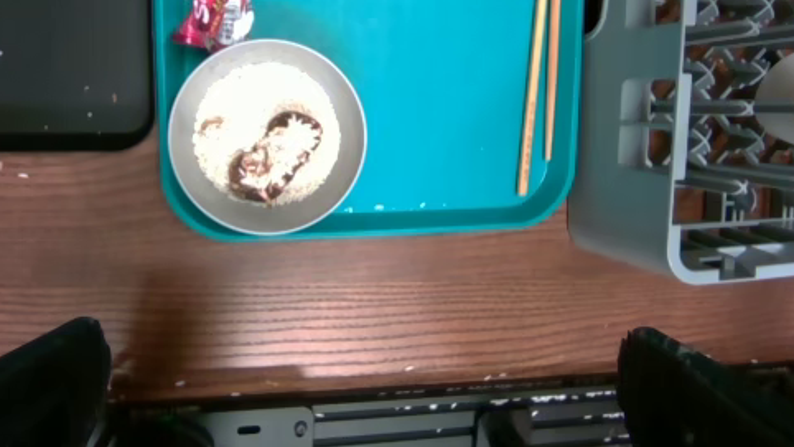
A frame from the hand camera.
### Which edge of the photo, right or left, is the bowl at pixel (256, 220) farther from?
Right

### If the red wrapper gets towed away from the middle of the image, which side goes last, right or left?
Right

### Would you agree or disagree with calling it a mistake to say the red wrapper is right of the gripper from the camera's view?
Agree

